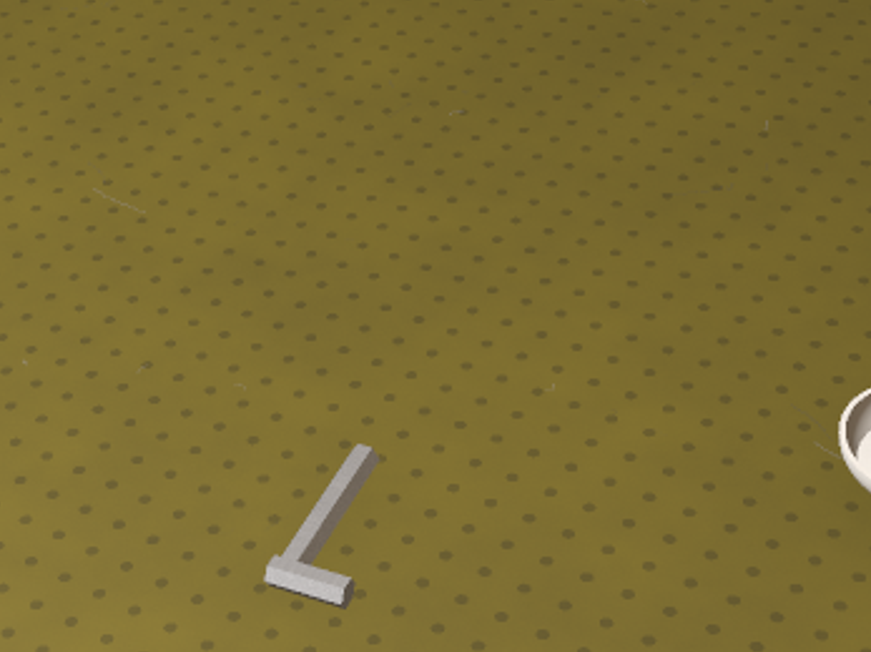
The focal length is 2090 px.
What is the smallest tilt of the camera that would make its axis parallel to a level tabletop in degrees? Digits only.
38

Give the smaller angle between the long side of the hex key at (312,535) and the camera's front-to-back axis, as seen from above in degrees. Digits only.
24

